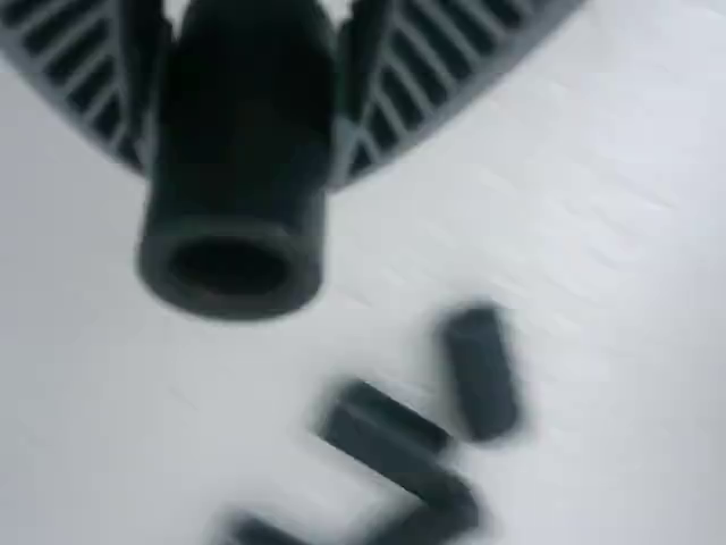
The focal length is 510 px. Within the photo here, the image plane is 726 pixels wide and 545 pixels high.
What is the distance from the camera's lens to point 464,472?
219 millimetres

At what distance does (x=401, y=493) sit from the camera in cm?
22.0

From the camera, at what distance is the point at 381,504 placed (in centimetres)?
21.9

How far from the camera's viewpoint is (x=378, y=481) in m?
0.22

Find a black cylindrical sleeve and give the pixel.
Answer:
(233,216)

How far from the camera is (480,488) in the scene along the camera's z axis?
0.22m
